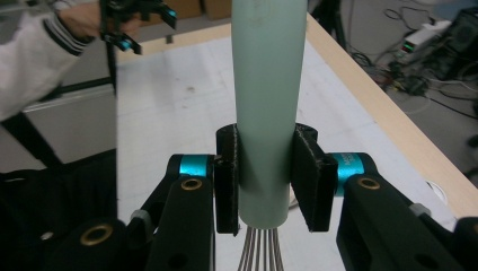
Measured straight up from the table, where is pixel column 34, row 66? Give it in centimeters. Approx. 9.9 centimeters
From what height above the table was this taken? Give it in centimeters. Approx. 38.3 centimeters
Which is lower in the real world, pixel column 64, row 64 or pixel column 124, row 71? Pixel column 124, row 71
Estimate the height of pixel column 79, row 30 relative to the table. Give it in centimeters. Approx. 14.2 centimeters
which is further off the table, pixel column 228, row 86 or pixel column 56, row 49 Pixel column 56, row 49
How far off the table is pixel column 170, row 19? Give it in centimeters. Approx. 14.3 centimeters
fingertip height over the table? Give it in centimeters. Approx. 28.8 centimeters
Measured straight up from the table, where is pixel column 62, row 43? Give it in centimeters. Approx. 12.6 centimeters
